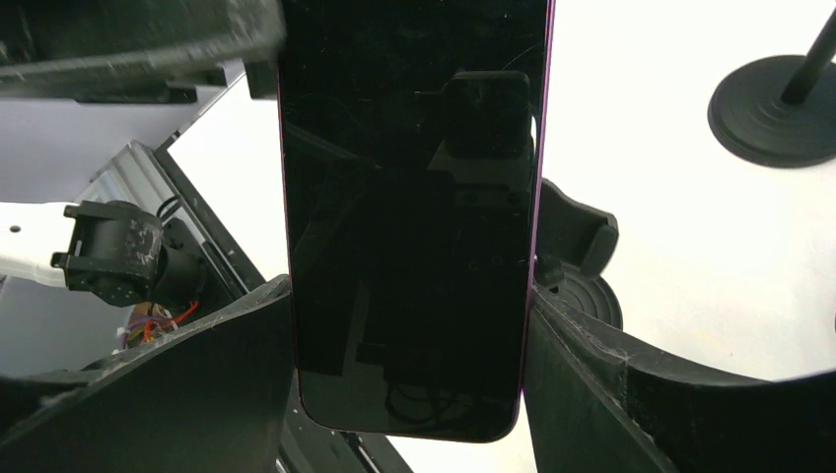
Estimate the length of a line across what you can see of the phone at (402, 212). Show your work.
True span: about 6.6 cm
Edges: (286, 205), (534, 222)
Span in the image = sqrt((534 - 286)^2 + (222 - 205)^2) = 249 px
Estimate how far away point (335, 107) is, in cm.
10.6
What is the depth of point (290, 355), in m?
0.128
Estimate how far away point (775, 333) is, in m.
0.320
